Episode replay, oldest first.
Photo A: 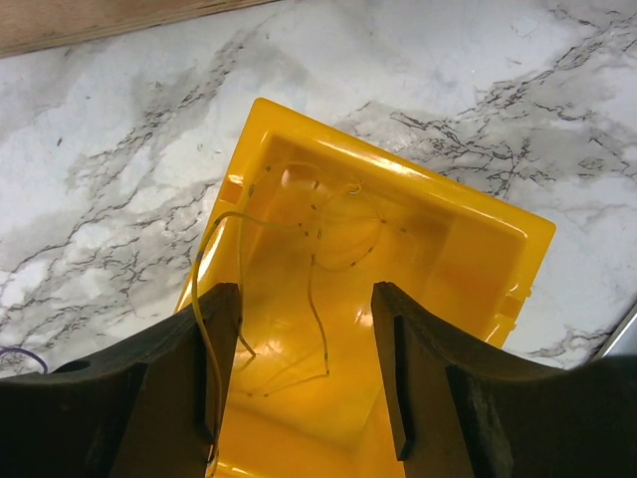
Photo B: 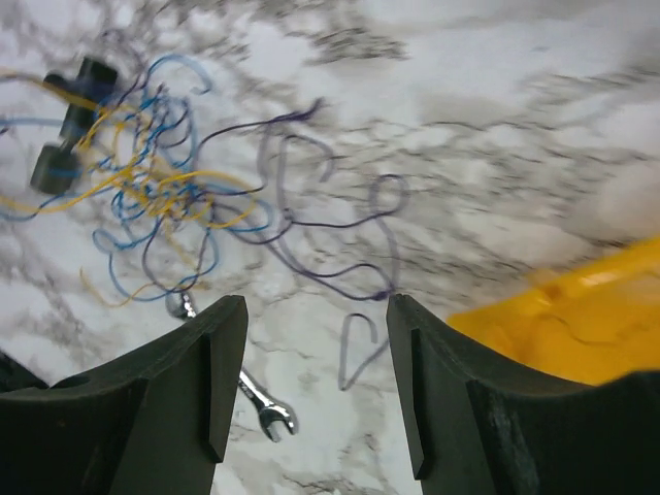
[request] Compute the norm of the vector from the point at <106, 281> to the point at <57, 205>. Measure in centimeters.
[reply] 9.5 centimetres or so.
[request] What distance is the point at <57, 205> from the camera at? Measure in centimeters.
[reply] 38.7 centimetres.
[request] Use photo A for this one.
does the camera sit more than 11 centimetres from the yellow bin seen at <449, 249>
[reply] yes
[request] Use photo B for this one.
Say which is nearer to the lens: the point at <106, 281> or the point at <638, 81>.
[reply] That's the point at <638, 81>.
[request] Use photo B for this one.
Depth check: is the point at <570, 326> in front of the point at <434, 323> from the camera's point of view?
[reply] no
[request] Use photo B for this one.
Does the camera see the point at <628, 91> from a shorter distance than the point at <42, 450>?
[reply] no
